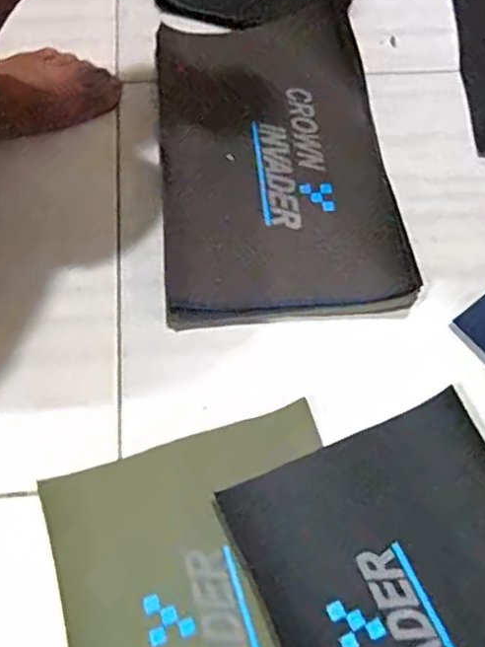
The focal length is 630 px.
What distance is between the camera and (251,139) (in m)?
0.603

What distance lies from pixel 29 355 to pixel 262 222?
0.228 meters

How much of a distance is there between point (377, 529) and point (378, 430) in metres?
0.068

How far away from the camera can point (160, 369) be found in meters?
0.508

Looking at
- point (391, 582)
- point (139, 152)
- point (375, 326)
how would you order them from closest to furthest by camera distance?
point (391, 582) < point (375, 326) < point (139, 152)

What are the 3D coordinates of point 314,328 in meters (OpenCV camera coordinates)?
(0.059, 0.003, 0.525)

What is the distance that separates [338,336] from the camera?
0.524 meters

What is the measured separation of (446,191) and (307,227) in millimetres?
156

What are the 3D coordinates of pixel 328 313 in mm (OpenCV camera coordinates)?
(72, -10, 536)

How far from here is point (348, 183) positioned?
56.9cm

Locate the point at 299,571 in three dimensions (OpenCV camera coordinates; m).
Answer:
(0.038, 0.166, 0.451)

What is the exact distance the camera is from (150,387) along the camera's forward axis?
1.643 ft

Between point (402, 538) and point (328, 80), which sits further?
point (328, 80)

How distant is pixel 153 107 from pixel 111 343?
0.856ft

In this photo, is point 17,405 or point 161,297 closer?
point 17,405

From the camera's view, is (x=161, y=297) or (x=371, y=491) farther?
(x=161, y=297)

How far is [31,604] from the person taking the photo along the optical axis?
428mm

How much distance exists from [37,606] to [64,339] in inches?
7.39

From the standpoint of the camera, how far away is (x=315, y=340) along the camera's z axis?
521mm

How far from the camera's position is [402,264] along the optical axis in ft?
1.751

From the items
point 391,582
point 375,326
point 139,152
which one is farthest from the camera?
point 139,152

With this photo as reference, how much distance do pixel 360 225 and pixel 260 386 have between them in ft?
0.550

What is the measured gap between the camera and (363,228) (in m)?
0.550
